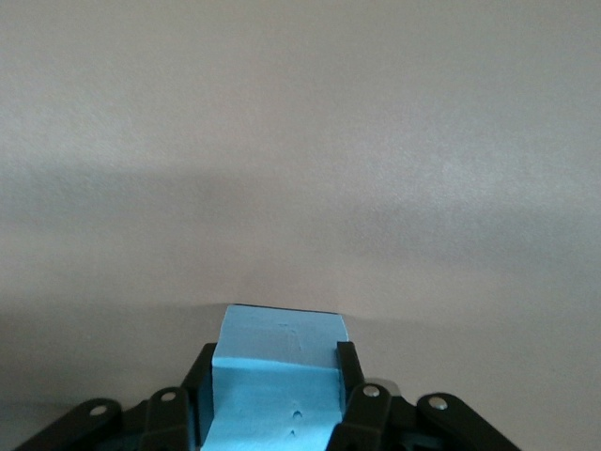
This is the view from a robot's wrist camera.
Out of the blue block located at (x=277, y=377) and the point at (x=280, y=228), closest to the camera is the blue block located at (x=277, y=377).
Seen from the camera, the point at (x=236, y=404) lies at a depth of 5.2 inches.
Looking through the camera, the point at (x=57, y=157) is about 7.1 inches away.
From the viewpoint of this photo, the point at (x=206, y=21) is 7.0 inches away.
The straight-line distance between the point at (x=240, y=137) and the blue block located at (x=277, y=377) is 4.5 inches.
The distance between the lens and the point at (x=326, y=24) is 7.2 inches.
Judging by eye, the point at (x=240, y=137) is 7.3 inches from the camera.
Relative to the camera, the point at (x=428, y=224) sits at a depth of 7.7 inches.
